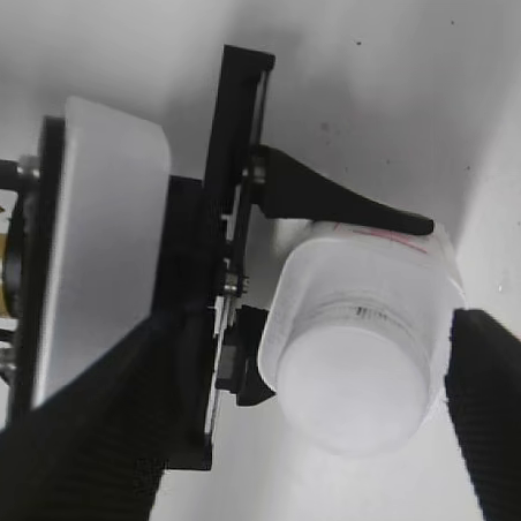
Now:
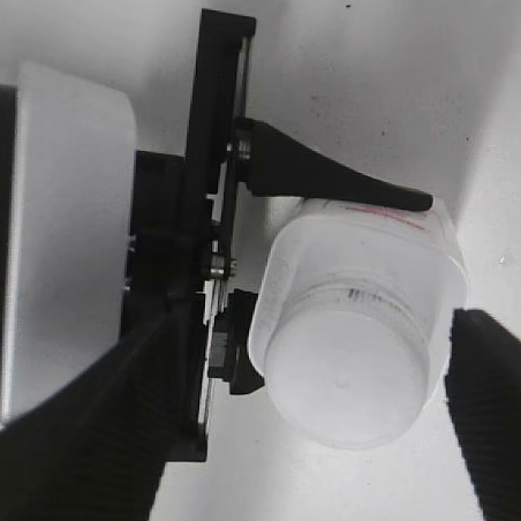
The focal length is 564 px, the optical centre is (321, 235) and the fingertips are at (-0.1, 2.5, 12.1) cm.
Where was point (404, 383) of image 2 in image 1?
[405, 396]
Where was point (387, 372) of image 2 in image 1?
[391, 385]
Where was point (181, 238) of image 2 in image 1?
[200, 254]
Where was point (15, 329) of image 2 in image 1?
[52, 335]
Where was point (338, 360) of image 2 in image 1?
[345, 373]
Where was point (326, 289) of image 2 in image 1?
[336, 307]
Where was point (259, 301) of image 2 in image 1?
[270, 317]
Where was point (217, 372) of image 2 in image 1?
[224, 384]
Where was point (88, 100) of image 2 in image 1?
[130, 132]
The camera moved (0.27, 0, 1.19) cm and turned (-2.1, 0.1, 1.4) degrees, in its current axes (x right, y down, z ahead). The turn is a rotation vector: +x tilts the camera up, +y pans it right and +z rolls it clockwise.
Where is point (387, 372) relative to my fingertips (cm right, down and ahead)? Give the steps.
Match in image 1: (391, 385)
Lens distortion: small
Without the rotation = (391, 385) rotated by (2.1, -0.1, -1.4) degrees = (393, 361)
Shift in y = 361 − 372 = -11 px
Pixels from centre = 361 − 235 = 126 px
Depth = (focal length × move down − pixels from centre × move ahead) ÷ shift = (564 × 0 − 126 × 1.19) ÷ (-11) = (0 − 149.94) ÷ (-11) = -149.94 ÷ (-11) = 13.6 cm
Right of the camera = (x − centre x) × depth ÷ focal length = (387 − 321) × 13.6 ÷ 564 = 1.6 cm
Down from the camera = (y − centre y) × depth ÷ focal length = (372 − 235) × 13.6 ÷ 564 = 3.3 cm
From the fingertips = (right, down, depth) − fingertips = (1.6, 3.3, 13.6) − (-0.1, 2.5, 12.1) = (1.7, 0.8, 1.5) cm
Is that point where the fingertips would close? maybe
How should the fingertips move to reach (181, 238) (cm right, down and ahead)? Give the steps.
Match in image 1: (200, 254)
Lens distortion: small
Without the rotation = (200, 254) rotated by (2.1, -0.1, -1.4) degrees = (199, 236)
Shift in x = 199 − 181 = 18 px
Pixels from centre = 199 − 321 = -122 px
Depth = (focal length × move right − pixels from centre × move ahead) ÷ shift = (564 × 0.27 − (-122) × 1.19) ÷ 18 = (152.28 − (-145.18)) ÷ 18 = 297.46 ÷ 18 = 16.5 cm
Right of the camera = (x − centre x) × depth ÷ focal length = (181 − 321) × 16.5 ÷ 564 = -4.1 cm
Down from the camera = (y − centre y) × depth ÷ focal length = (238 − 235) × 16.5 ÷ 564 = 0.1 cm
From the fingertips = (right, down, depth) − fingertips = (-4.1, 0.1, 16.5) − (-0.1, 2.5, 12.1) = (-4.0, -2.4, 4.4) cm
Is that point where the fingertips would close? no
